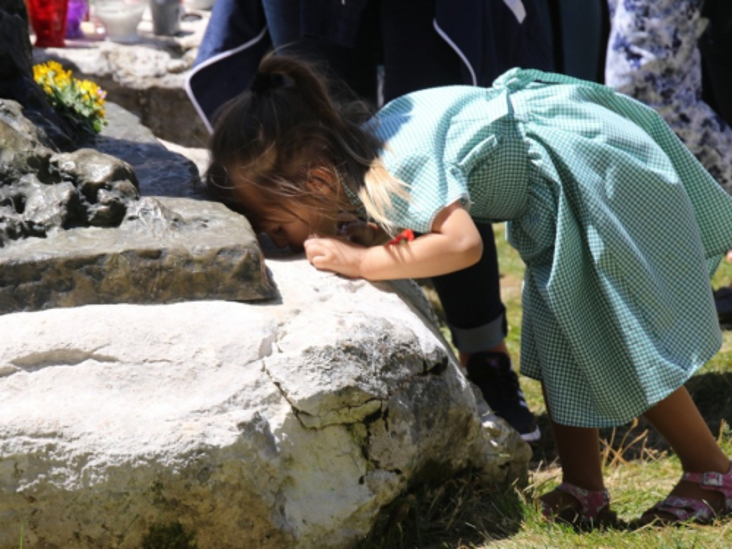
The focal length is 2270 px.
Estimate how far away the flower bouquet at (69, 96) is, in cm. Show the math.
Endpoints: (33, 66), (106, 122)
Physical size ~ 27.1 cm
Apparent size = sqrt((106 - 33)**2 + (122 - 66)**2) = 92 px
Distance from the camera = focal length * physical size / apparent size = 2270 * 27.1 / 92 = 668.7 cm
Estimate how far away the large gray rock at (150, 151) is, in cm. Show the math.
Endpoints: (95, 139), (204, 195)
Physical size ~ 34.6 cm
Apparent size = sqrt((204 - 95)**2 + (195 - 139)**2) = 123 px
Distance from the camera = focal length * physical size / apparent size = 2270 * 34.6 / 123 = 638.6 cm
